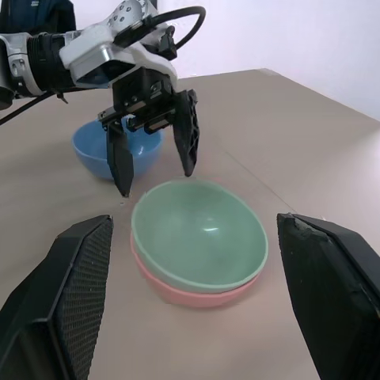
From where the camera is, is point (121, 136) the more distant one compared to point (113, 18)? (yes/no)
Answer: Yes.
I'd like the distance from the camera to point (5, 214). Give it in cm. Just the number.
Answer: 36.9
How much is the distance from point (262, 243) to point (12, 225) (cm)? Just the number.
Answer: 28.9
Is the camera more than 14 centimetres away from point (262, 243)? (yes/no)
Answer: Yes.
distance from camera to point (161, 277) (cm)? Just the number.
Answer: 27.1
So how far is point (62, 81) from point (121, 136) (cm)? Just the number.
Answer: 7.9
